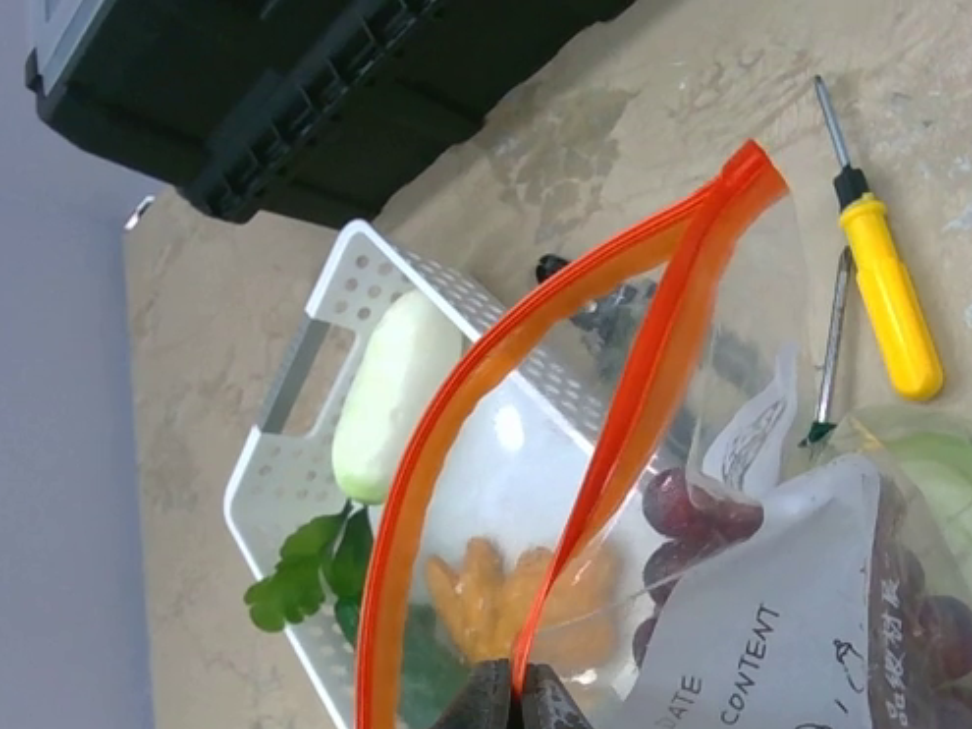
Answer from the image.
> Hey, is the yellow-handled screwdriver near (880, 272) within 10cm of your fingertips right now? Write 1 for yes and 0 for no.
0
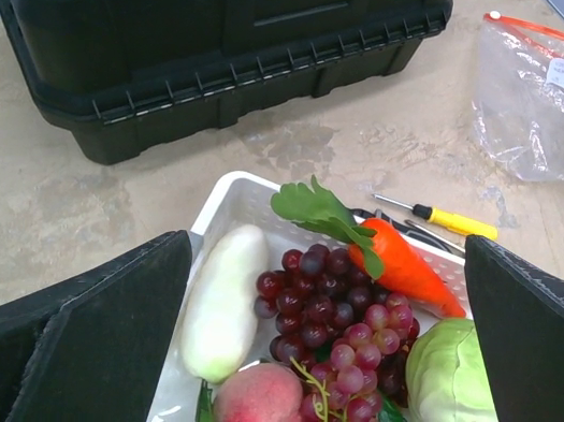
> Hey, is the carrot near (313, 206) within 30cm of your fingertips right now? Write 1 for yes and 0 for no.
1
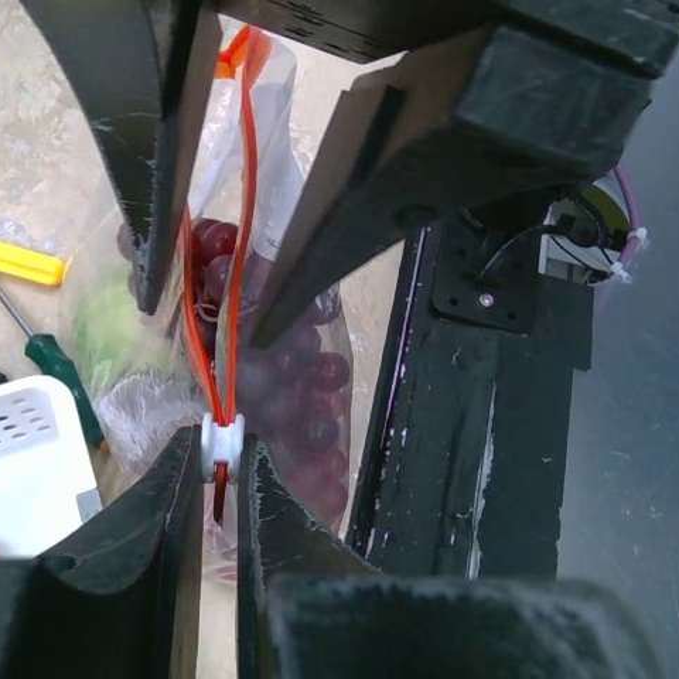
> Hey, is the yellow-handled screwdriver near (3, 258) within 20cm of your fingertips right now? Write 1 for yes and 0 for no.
0
